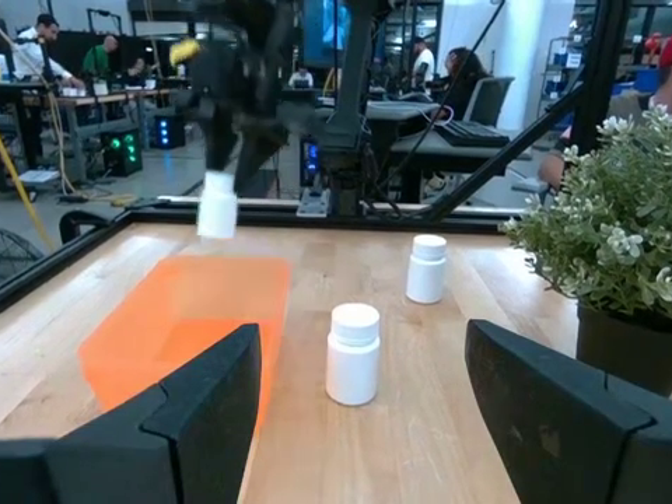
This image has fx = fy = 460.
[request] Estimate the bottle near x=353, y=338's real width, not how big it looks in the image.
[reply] 3.8 centimeters
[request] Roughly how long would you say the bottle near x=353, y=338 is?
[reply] 7.7 centimeters
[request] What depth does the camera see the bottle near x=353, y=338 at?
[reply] 32.8 centimeters
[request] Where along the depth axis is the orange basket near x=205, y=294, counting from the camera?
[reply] 45.9 centimeters
